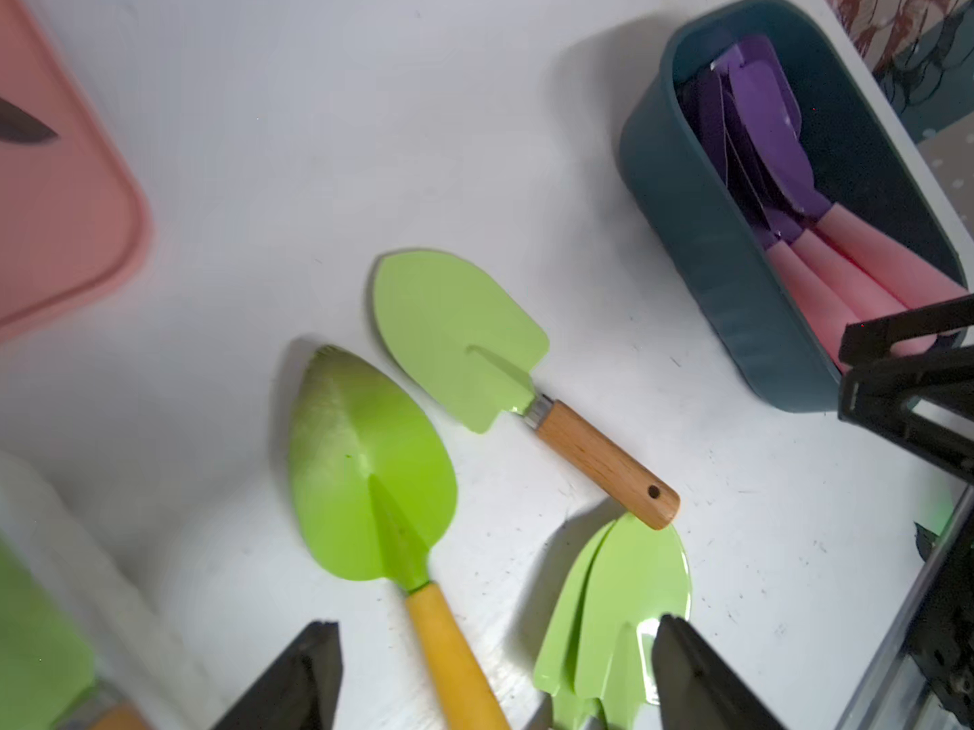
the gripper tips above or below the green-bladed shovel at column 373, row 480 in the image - below
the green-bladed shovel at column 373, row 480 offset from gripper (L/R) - 57 millimetres left
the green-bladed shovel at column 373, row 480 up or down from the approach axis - down
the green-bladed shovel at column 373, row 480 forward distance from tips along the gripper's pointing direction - 105 millimetres
